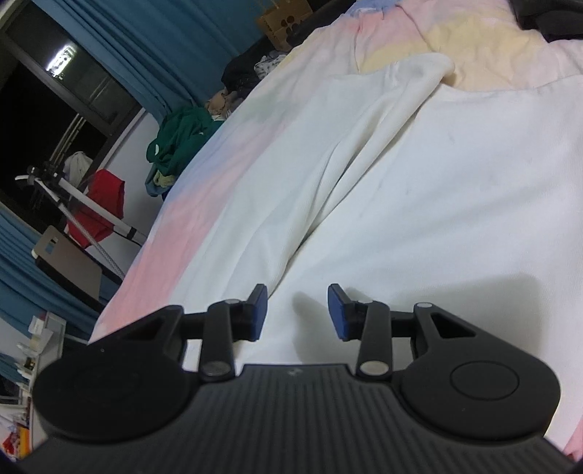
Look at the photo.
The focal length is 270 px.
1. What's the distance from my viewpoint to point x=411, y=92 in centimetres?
Around 24.6 centimeters.
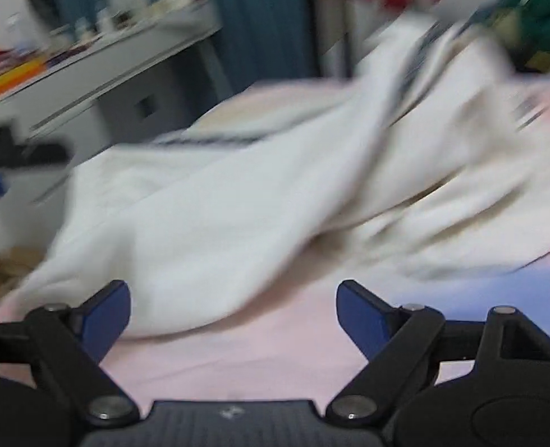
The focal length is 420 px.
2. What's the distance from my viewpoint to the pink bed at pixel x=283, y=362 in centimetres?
Around 30.3 centimeters.
